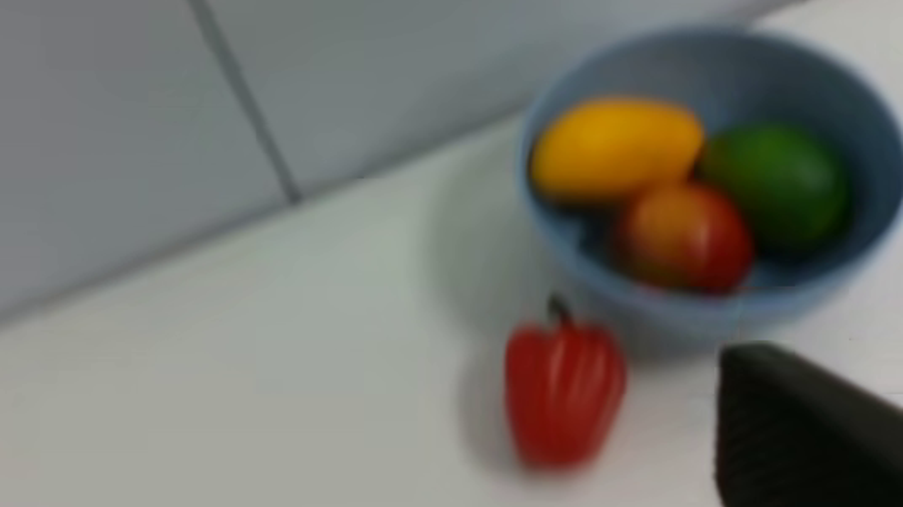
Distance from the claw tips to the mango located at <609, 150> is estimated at 16.4in.
